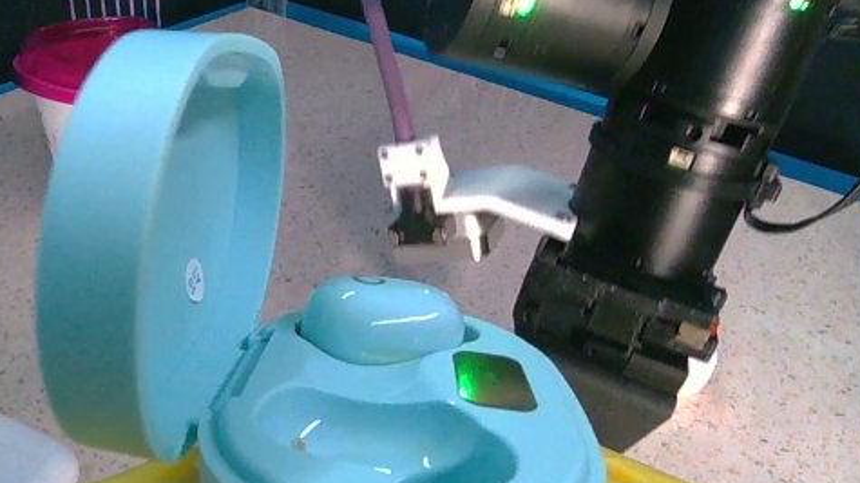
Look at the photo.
Question: Placing a thin print of this photo face down on a lightbox and looking down through the paper, which side would the lid at pixel 200,268 appear on: right or left?
Answer: Right.

Question: If an outpainting tool extended the scene outward past the seated earbud at pixel 364,319, away from the lid at pixel 200,268, which border would grow, right or left?
Answer: Right.

